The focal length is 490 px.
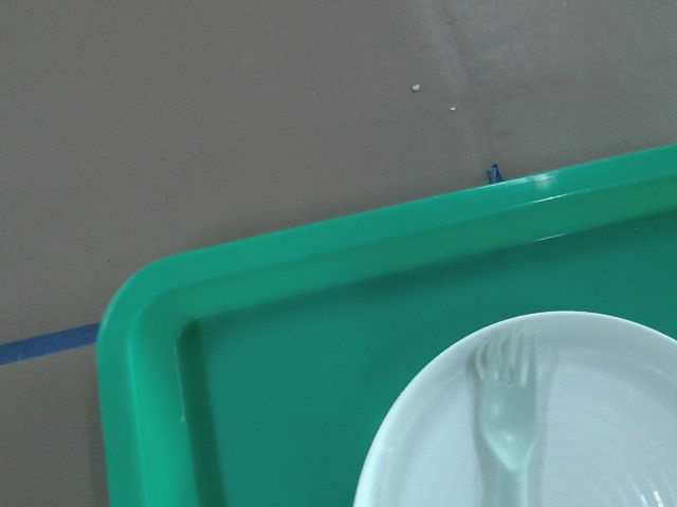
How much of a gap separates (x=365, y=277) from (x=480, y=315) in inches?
2.26

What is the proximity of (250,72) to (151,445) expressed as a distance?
18.9 cm

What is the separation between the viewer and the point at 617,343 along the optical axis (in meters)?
0.217

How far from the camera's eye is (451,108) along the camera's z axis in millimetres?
260

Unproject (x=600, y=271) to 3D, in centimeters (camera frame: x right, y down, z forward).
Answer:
(12.7, 0.8, 23.8)

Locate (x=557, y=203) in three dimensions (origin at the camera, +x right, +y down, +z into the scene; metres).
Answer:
(0.097, -0.023, 0.218)

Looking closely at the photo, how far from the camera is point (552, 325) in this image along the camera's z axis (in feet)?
0.714

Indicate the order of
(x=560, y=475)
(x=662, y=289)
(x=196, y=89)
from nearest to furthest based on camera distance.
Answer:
1. (x=560, y=475)
2. (x=662, y=289)
3. (x=196, y=89)

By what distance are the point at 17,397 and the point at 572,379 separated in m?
0.252

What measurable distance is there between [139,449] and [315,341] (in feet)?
0.276

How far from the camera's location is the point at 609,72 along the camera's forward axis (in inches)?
10.48

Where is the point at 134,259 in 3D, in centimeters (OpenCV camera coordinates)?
(-9.9, 0.2, 23.9)

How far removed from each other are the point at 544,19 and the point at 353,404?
0.763ft

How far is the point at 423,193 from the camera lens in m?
0.248

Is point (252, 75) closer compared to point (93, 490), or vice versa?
point (93, 490)

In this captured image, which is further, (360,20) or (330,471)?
(360,20)

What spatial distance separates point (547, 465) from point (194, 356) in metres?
0.163

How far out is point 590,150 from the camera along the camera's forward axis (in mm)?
255

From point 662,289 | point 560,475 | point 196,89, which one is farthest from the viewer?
point 196,89

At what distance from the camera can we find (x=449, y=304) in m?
0.233

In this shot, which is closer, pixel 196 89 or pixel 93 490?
pixel 93 490

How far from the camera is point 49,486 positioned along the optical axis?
0.213 m

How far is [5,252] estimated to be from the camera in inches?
9.43
